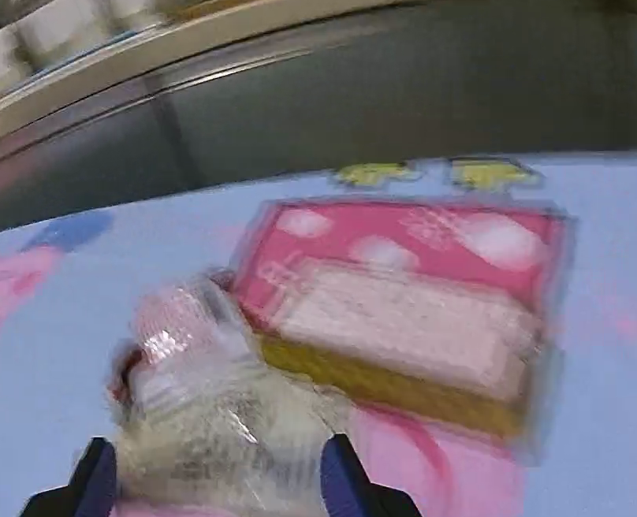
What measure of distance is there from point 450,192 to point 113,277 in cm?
25.0

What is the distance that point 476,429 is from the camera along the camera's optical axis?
6.81 inches

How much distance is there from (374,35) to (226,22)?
7.90 inches

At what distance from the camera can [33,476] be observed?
0.20 m

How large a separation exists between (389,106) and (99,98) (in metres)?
0.41

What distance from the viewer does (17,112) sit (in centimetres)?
58.3

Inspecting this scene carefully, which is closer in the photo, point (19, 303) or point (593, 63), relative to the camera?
point (19, 303)

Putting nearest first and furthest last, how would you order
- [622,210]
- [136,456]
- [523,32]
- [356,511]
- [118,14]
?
[356,511] → [136,456] → [622,210] → [523,32] → [118,14]

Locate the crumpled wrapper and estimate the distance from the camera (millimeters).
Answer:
[213,423], 195 millimeters

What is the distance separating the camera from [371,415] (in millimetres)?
195

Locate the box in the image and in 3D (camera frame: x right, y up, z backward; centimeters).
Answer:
(402, 336), at (3.4, -3.0, -19.2)

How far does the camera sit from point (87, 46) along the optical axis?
0.98m

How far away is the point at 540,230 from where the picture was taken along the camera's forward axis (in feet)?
0.88

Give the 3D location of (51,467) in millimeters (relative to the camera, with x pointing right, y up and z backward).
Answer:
(-135, -107, -206)

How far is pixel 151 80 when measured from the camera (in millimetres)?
607

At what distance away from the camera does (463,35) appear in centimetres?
64.4

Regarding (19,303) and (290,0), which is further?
(290,0)

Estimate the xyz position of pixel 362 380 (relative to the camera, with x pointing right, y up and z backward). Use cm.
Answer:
(1.8, -4.8, -19.2)

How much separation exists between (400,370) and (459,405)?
0.03 m
